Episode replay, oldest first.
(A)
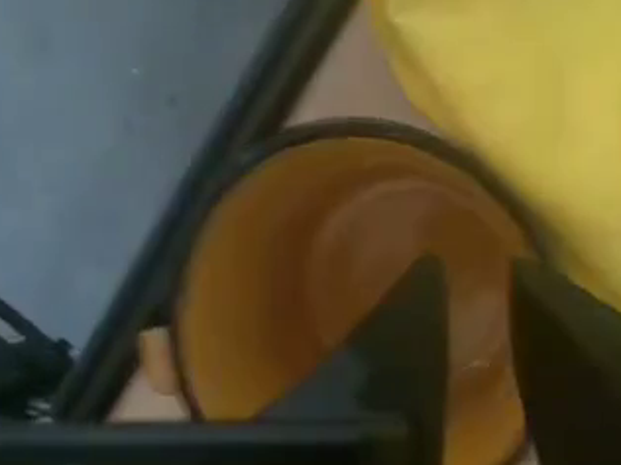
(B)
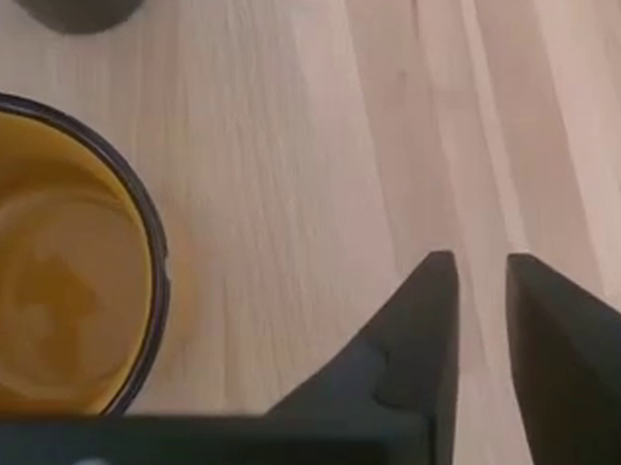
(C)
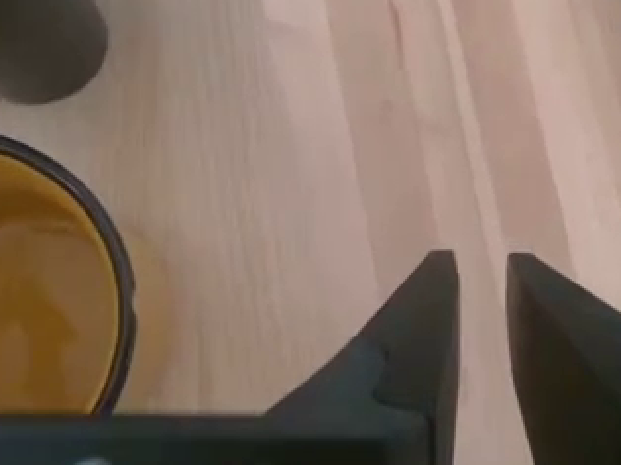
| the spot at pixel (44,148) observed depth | 29 cm |
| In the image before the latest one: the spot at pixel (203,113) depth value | 29 cm |
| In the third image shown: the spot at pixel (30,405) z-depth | 27 cm |
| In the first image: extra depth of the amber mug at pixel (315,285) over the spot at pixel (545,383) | 18 cm |
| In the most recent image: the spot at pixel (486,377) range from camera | 42 cm |
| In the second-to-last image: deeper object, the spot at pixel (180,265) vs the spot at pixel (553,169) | the spot at pixel (553,169) |
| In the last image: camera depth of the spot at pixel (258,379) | 28 cm |
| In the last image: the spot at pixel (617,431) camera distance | 6 cm |
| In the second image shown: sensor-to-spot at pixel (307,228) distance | 28 cm |
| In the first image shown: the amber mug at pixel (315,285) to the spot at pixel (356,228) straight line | 3 cm |
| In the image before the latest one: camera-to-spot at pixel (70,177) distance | 25 cm |
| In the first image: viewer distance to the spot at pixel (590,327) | 7 cm |
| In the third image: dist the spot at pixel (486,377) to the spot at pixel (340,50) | 25 cm |
